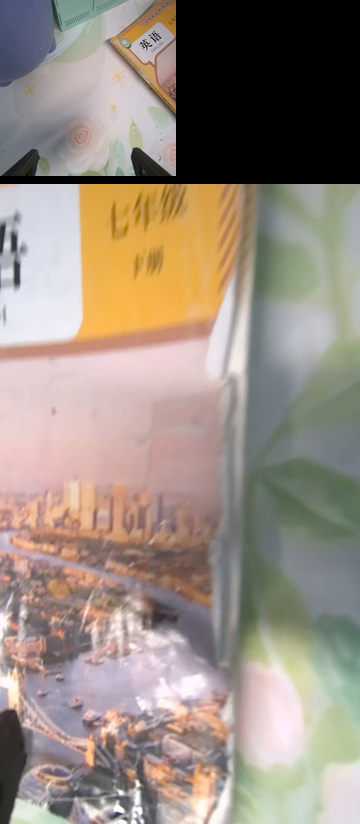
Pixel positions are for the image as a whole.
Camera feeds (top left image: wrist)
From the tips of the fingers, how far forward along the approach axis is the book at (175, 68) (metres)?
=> About 0.139m.
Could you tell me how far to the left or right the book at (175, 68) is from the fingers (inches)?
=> Right by 7.3in.
